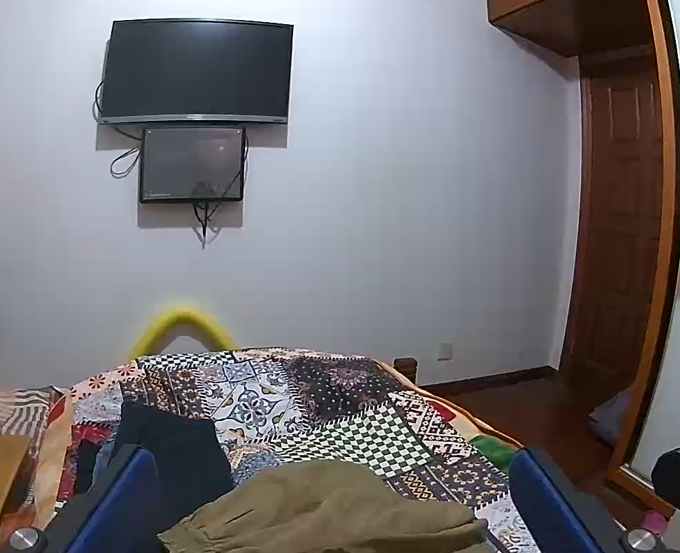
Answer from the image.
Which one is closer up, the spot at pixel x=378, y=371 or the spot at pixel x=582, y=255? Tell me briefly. The spot at pixel x=378, y=371.
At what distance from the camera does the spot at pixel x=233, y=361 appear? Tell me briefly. Roughly 3.2 feet from the viewpoint.
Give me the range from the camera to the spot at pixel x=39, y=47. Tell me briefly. Somewhere near 4.0 feet.
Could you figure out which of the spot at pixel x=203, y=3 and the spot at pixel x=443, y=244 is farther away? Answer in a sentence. The spot at pixel x=443, y=244 is further.
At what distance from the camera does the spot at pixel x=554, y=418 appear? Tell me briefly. About 6.2 feet.
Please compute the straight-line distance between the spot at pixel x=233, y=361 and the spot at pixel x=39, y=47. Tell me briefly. About 5.0 feet, straight-line.
